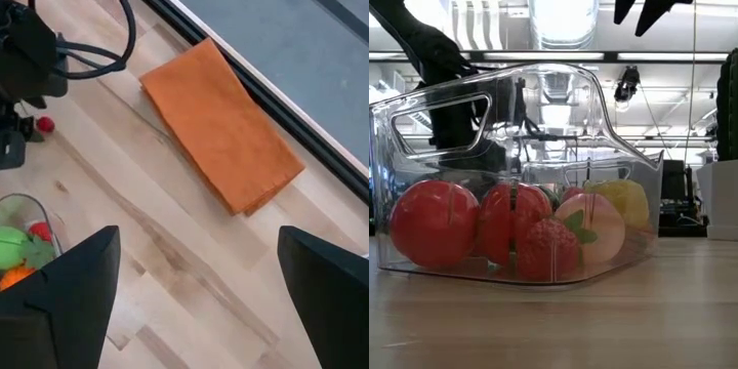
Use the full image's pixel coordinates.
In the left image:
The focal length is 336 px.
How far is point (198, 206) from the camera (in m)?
0.444
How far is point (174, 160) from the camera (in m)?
0.455
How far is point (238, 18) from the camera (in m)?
1.522
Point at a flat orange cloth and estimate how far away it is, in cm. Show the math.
Location: (222, 123)
Edge pixels: (171, 60), (272, 197)
Span in pixels = √((272 − 171)² + (197 − 60)²) = 170 px
Real span ≈ 23.1 cm
Distance from the camera = focal length × real span ÷ span in pixels = 336 × 23.1 ÷ 170 = 45.7 cm
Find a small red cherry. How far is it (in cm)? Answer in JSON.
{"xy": [43, 126], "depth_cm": 44.3}
